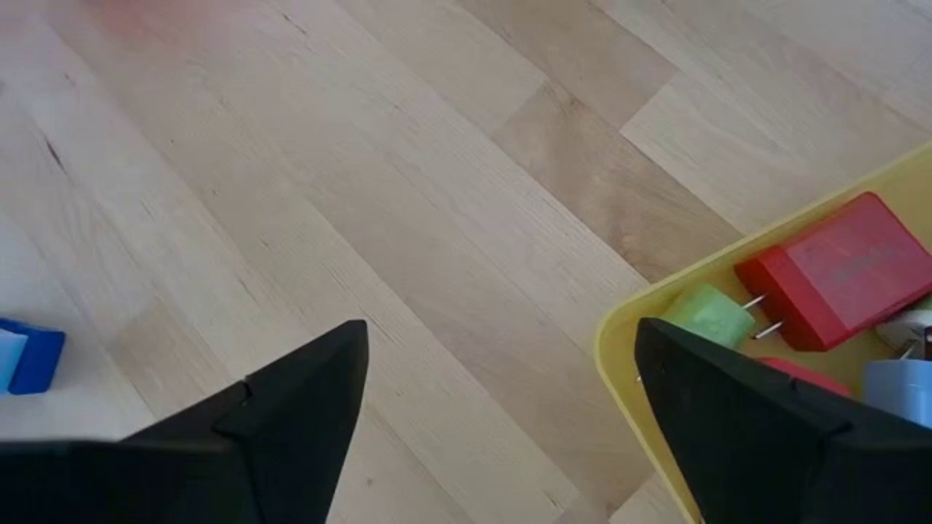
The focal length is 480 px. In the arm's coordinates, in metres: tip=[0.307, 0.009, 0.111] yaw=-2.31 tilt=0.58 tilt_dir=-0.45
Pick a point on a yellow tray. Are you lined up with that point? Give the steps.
Yellow tray: pixel (900, 182)
Spot straight below the gripper: (534, 349)
Error right in the picture ≈ 0.171 m
Error up in the picture ≈ 0.076 m
Picture right, in the arm's axes = (cos(yaw), sin(yaw)) = (cos(-2.31), sin(-2.31)) = (-0.674, -0.739)
Picture up, in the arm's axes = (-sin(yaw), cos(yaw)) = (0.739, -0.674)
Move = error right · picture right + error up · picture up = 0.171 · (-0.674, -0.739) + 0.076 · (0.739, -0.674) = (-0.059, -0.178) m
New position = tip + move = (0.307, 0.009) + (-0.059, -0.178) = (0.248, -0.169) m
Distance to move = √((-0.059)² + (-0.178)²) = 0.188 m
Lined up (within 0.02 m)? 0.188 ≥ 0.02, so no
